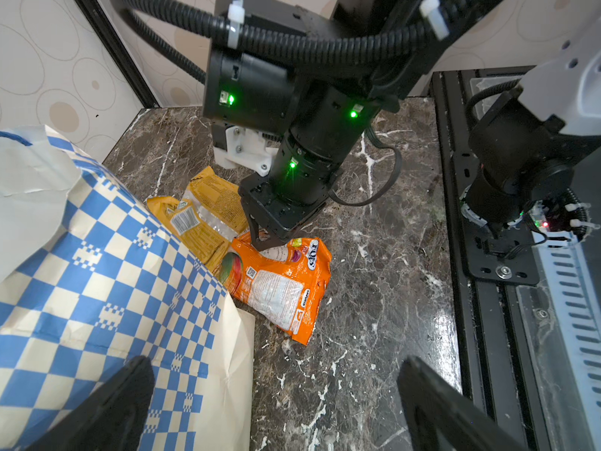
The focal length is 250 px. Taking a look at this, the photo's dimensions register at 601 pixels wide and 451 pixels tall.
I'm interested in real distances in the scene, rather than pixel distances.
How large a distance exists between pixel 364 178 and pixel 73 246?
0.392 meters

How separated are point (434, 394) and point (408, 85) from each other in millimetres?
146

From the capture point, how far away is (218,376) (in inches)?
8.92

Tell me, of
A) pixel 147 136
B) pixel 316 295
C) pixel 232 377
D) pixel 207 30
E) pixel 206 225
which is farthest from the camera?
pixel 147 136

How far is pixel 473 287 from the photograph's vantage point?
328 mm

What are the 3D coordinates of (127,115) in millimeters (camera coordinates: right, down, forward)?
(-477, -283, 647)

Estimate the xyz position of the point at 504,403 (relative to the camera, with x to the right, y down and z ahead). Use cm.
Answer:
(19.9, 16.4, 26.9)

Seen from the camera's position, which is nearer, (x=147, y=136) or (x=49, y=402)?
(x=49, y=402)

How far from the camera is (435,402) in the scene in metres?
0.079

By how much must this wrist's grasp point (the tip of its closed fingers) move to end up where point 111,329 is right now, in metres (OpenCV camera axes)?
(-0.094, 0.002, 0.032)

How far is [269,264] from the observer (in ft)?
1.067

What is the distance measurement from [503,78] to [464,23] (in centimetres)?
50.4

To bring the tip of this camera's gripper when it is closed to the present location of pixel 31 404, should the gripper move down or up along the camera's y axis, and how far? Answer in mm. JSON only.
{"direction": "down", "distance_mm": 17}

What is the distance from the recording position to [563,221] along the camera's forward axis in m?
0.354

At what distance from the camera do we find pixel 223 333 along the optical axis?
0.245 m

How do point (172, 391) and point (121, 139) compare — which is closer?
point (172, 391)

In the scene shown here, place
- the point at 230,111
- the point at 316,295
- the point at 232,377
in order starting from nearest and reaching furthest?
the point at 230,111
the point at 232,377
the point at 316,295

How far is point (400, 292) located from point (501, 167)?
6.48 inches

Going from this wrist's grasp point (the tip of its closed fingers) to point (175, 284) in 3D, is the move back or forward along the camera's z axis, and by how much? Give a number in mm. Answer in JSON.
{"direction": "forward", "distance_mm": 80}

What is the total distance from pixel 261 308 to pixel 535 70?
341mm

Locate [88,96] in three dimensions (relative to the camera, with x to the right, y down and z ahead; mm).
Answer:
(-502, -285, 545)

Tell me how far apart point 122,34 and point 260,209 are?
0.673 m

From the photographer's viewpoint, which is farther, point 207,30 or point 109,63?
point 109,63

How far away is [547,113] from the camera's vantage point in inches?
9.20

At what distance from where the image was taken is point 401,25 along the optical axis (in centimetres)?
12.9

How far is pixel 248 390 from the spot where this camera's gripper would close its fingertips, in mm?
209

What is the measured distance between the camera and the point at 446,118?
476 mm
